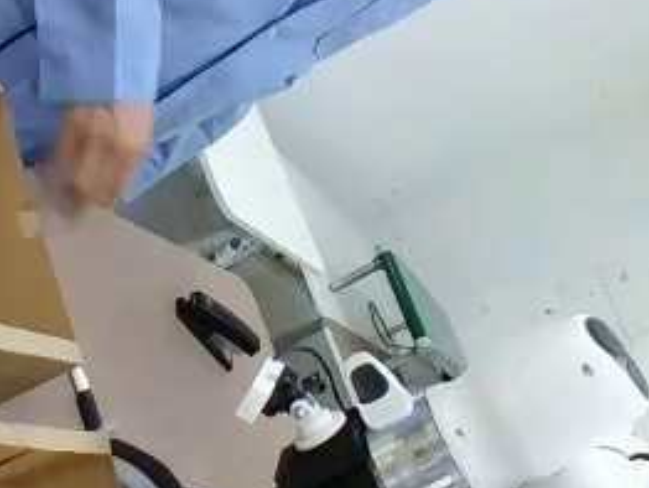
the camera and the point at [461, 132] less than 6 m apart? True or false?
True
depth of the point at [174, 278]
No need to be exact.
Approximately 1.1 m
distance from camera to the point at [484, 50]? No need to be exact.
Approximately 3.4 m
